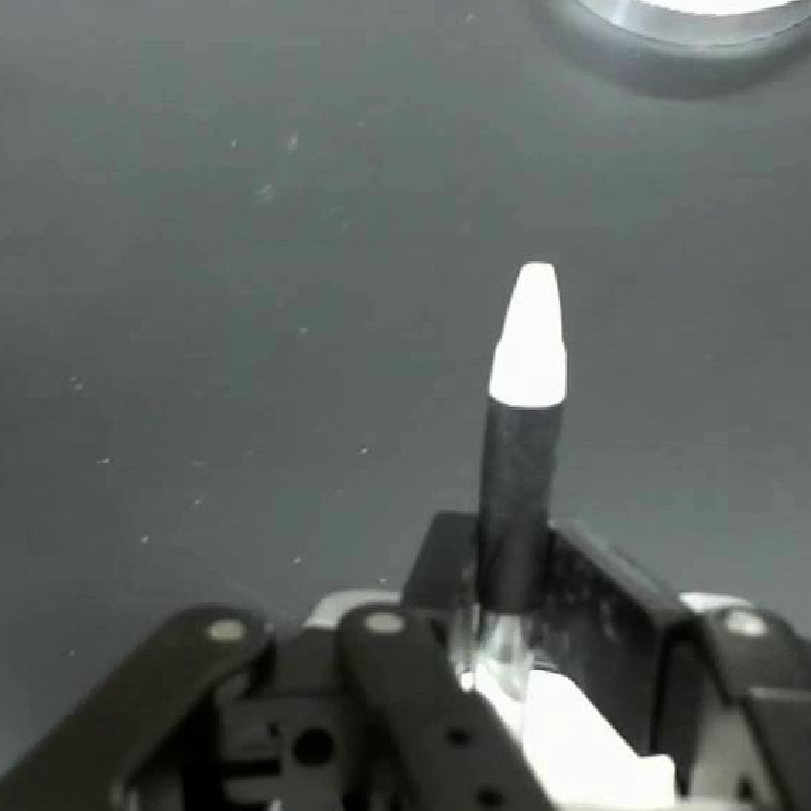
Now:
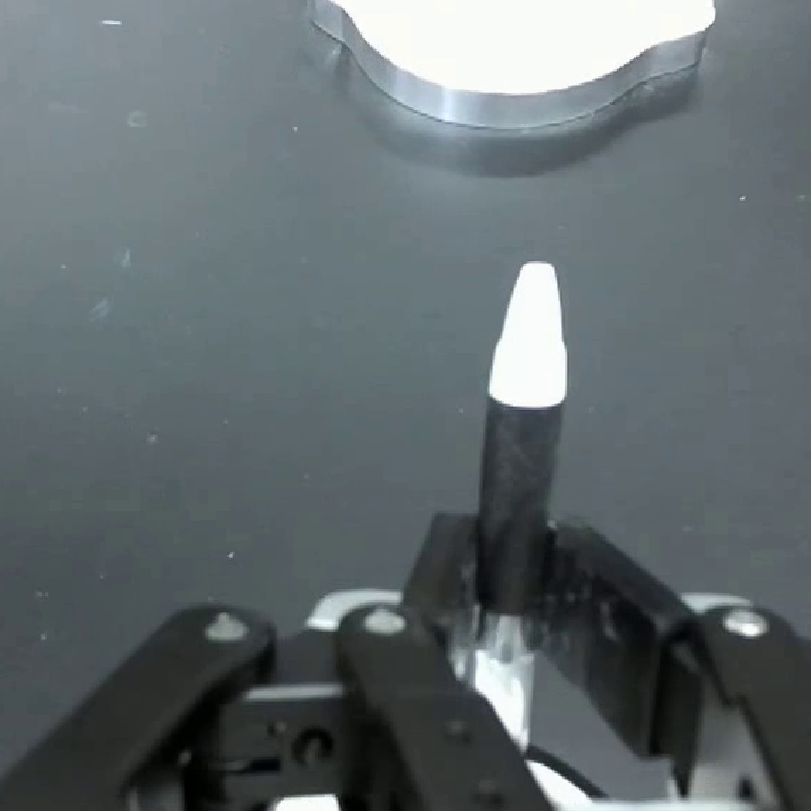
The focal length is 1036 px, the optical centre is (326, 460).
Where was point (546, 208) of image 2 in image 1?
[704, 138]
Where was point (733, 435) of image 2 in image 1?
out of view
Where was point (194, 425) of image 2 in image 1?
[342, 322]
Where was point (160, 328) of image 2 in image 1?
[319, 219]
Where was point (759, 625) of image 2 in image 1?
on the gripper
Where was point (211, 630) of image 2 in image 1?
on the gripper
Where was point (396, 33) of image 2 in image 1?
out of view
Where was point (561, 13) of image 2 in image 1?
out of view
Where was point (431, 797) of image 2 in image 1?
on the gripper
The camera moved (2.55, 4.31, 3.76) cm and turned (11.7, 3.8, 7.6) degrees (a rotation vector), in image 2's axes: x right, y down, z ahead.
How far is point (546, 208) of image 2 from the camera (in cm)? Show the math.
Same point in image 1: (704, 138)
Lens distortion: small
Corrected for the turn = (704, 138) rotated by (-11.7, -3.8, -7.6) degrees = (584, 323)
Shift in y = 323 − 208 = 115 px
Pixels from centre = 323 − 460 = -137 px
Depth = (focal length × move down − pixels from centre × move ahead) / shift = (1036 × 4.31 − (-137) × 3.76) / 115 = (4465.16 − (-515.12)) / 115 = 4980.28 / 115 = 43.3 cm
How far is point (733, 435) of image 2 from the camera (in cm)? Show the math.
Same point in image 1: out of view, so can't triangulate
Estimated depth ≈ 36.6 cm
